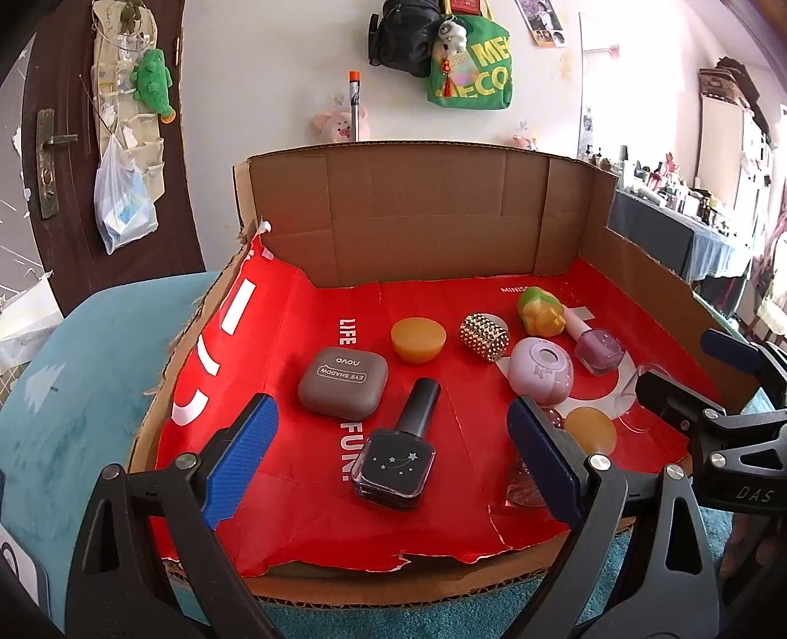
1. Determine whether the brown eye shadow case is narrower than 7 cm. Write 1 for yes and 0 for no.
1
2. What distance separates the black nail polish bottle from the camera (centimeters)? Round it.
12
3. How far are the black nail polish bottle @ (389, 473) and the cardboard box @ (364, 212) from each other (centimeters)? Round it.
21
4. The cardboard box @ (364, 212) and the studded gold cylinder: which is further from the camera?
cardboard box
